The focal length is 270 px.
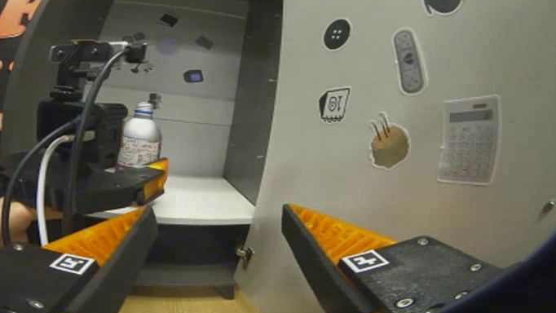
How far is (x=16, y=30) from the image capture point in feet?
0.895

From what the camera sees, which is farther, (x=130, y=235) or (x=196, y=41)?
(x=196, y=41)

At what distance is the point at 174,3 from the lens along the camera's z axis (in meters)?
0.287

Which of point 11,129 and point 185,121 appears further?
point 185,121

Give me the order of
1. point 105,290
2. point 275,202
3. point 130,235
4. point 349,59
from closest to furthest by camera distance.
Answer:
point 105,290
point 130,235
point 349,59
point 275,202

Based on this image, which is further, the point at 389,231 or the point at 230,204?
the point at 230,204

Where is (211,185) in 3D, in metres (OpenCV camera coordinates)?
(-0.081, 0.042, 0.316)

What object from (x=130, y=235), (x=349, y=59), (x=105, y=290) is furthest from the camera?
(x=349, y=59)

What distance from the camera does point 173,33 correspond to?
299mm

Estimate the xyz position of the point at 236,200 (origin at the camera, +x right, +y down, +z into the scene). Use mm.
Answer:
(-42, 54, 273)

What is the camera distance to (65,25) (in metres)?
0.145

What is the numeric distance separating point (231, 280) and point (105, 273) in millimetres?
232

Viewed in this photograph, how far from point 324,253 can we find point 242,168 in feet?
0.719

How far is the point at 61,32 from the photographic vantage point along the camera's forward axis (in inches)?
5.56

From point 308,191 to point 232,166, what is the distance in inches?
7.24

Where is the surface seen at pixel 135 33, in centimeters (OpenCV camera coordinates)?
(-18.8, -18.6, 27.6)

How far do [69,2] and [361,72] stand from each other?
24.4 centimetres

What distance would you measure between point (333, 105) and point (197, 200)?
0.583 feet

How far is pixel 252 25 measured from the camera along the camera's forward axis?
30.6 cm

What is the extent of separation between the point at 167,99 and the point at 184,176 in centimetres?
12.3

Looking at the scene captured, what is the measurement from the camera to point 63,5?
0.123 metres

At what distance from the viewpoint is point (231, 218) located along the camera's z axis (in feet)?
0.745

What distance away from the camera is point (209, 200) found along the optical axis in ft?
0.854
